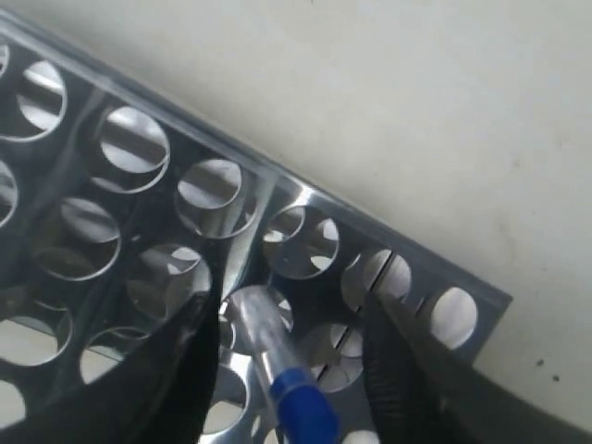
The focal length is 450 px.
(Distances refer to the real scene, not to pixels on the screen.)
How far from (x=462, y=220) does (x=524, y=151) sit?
46 millimetres

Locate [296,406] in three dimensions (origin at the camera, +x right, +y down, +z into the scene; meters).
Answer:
(0.000, 0.036, 0.080)

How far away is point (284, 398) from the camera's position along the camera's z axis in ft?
0.27

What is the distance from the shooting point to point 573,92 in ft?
0.74

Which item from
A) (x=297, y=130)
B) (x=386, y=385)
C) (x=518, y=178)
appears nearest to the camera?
(x=386, y=385)

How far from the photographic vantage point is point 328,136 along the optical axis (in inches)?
8.03

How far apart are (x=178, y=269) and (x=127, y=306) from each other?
1.6 centimetres

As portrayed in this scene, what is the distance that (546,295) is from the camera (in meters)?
0.25

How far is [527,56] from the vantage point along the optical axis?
21.7 centimetres

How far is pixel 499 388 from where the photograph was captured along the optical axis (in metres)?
0.08

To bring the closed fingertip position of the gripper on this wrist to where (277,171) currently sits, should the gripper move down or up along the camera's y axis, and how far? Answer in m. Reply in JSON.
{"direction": "up", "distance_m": 0.040}

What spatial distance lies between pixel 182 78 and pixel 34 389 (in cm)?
12.1

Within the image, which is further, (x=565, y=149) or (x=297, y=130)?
(x=565, y=149)

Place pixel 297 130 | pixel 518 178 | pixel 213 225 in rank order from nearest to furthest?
pixel 213 225, pixel 297 130, pixel 518 178

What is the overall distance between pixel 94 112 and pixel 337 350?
90 millimetres

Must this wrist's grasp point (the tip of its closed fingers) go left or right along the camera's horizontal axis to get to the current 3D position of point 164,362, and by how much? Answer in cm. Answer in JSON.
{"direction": "left", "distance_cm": 2.3}

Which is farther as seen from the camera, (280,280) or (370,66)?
(370,66)

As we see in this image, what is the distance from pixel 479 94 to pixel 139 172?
168 mm

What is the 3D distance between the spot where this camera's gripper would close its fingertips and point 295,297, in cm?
0.8

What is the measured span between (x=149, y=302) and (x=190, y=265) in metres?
0.01

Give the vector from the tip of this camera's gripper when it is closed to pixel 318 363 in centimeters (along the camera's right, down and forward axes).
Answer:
(0.7, 1.4, 1.1)

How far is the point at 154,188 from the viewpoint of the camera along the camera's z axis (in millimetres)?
114

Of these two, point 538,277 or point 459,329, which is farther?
point 538,277

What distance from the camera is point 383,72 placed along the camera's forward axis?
20.4cm

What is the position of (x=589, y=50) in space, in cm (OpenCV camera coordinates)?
(14.4, -7.4, 22.4)

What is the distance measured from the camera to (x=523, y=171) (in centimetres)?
23.0

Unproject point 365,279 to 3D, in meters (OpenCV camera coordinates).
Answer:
(0.020, 0.022, 0.128)
